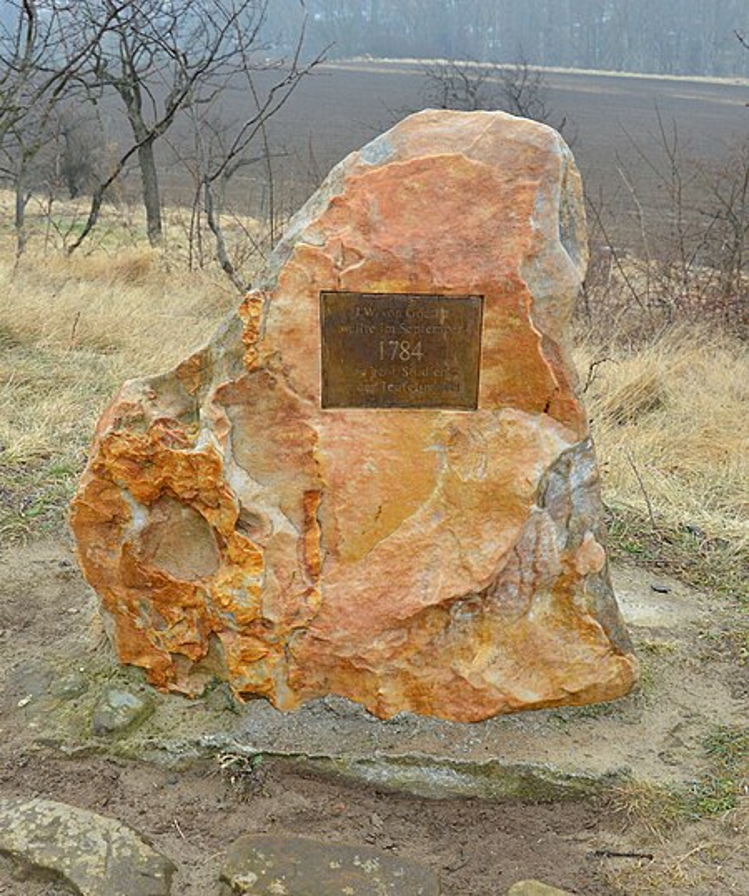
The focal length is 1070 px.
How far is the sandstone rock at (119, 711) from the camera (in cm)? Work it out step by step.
Edges: (94, 709), (153, 709)
Physical span ≈ 15.6 cm
Apparent span = 153 - 94 = 59 px
Depth = focal length * physical span / apparent span = 1070 * 15.6 / 59 = 282.9 cm
